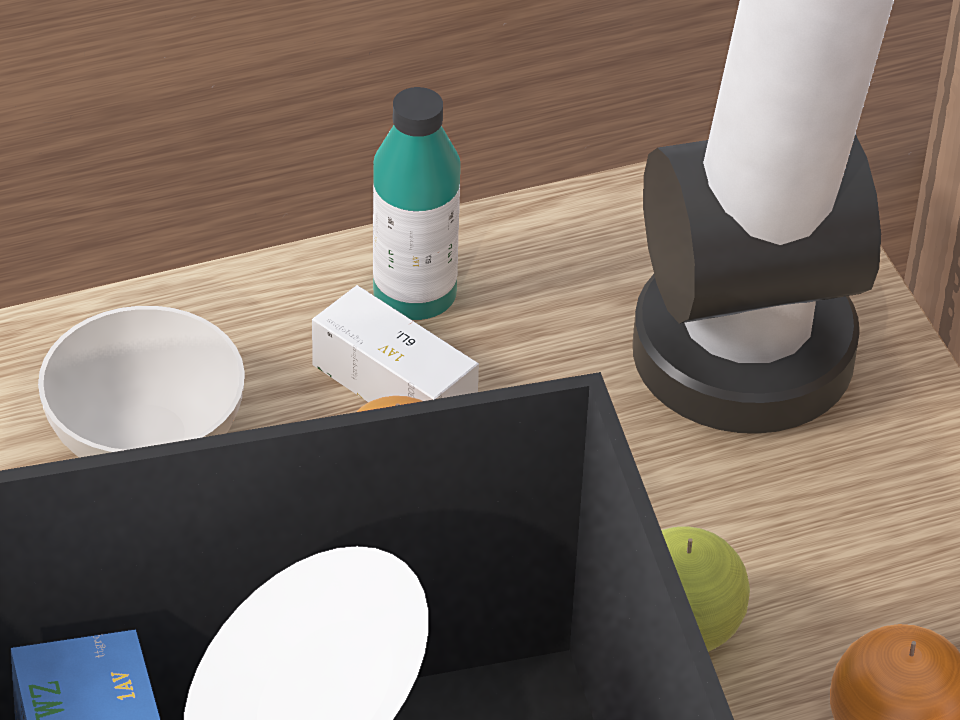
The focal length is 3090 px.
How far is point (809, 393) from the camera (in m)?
1.86
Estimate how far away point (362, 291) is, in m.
1.89
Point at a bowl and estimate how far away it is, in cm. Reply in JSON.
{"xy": [140, 380], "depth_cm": 188.0}
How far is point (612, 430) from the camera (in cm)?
157.5
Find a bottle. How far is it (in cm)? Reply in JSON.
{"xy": [416, 209], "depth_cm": 186.8}
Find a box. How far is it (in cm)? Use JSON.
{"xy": [386, 352], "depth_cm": 185.8}
